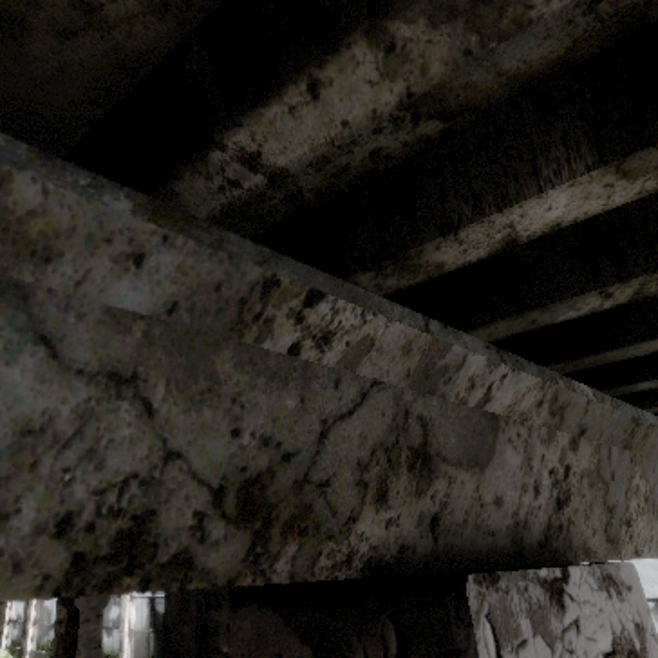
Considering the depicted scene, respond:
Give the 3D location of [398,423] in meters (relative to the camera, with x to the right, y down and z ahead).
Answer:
(0.11, 0.16, 1.08)

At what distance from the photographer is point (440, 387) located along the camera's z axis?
1.16m

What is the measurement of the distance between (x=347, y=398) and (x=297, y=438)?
0.40 ft

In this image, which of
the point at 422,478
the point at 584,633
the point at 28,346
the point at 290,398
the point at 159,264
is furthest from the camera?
the point at 584,633

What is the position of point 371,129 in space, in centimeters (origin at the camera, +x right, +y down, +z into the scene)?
(8, -37, 106)

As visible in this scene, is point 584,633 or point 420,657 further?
point 584,633

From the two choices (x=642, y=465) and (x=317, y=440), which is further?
(x=642, y=465)

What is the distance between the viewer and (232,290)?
28.7 inches

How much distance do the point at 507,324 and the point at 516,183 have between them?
2.14 feet

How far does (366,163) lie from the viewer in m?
1.16

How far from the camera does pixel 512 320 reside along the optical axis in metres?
1.63

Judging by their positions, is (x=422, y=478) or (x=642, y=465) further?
(x=642, y=465)

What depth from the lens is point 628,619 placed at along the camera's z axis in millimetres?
1467

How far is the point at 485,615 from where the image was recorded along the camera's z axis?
3.33ft

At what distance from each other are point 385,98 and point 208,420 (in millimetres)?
484

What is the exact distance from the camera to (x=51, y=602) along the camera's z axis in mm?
37036

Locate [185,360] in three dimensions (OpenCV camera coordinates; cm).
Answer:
(-18, 4, 72)

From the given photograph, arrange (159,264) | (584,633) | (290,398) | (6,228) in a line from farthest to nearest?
(584,633)
(290,398)
(159,264)
(6,228)

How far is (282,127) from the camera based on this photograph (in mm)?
784

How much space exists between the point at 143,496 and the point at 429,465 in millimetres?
614

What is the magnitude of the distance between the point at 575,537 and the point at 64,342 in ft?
4.96

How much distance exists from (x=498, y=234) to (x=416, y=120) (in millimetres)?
273

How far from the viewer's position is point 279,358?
33.2 inches
